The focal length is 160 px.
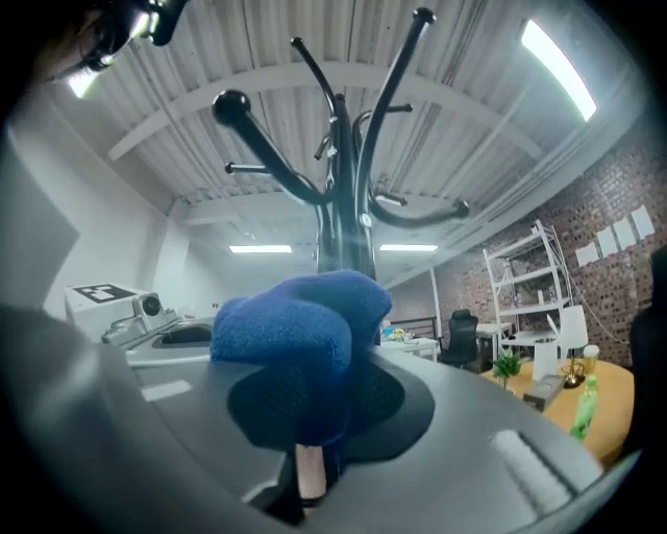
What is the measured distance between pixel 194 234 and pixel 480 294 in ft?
19.23

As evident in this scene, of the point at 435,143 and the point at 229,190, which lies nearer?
the point at 435,143

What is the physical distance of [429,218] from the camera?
0.14m

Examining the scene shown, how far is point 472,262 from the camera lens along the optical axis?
276.9 centimetres

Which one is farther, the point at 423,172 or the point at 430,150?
the point at 423,172

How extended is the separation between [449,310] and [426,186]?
3.09 meters

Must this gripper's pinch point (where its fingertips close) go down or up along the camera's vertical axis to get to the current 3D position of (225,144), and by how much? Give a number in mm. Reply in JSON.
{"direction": "up", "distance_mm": 1428}

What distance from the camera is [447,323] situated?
134.07 inches

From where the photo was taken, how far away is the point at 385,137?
1.39m

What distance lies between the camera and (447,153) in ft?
4.84

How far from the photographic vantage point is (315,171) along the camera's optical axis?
1.87m

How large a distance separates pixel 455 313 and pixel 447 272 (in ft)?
5.41

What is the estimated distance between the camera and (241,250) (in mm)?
2678

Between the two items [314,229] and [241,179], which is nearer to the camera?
[241,179]

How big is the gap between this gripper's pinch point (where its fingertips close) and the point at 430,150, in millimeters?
2285

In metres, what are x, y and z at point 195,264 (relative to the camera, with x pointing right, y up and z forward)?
(-2.882, 0.003, 2.580)

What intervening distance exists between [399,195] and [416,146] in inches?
34.19

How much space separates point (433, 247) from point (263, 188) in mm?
3166

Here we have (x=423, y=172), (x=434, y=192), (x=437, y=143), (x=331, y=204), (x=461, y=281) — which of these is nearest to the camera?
(x=331, y=204)

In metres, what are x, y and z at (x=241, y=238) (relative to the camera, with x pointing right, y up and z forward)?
(-2.287, 0.631, 3.418)

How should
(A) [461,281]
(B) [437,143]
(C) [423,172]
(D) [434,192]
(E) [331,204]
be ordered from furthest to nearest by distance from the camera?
(A) [461,281], (D) [434,192], (C) [423,172], (B) [437,143], (E) [331,204]

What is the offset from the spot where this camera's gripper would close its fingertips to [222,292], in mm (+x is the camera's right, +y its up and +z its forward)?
(-2918, -666, 3386)

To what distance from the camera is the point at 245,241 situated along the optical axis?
11.207ft

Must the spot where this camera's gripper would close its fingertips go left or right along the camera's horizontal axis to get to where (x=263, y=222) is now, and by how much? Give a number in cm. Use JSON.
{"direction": "left", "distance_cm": 146.6}

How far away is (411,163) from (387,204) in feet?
2.20

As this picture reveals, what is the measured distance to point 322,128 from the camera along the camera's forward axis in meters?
1.32

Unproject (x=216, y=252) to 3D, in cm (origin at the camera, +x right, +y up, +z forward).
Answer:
(-287.5, 27.8, 322.5)
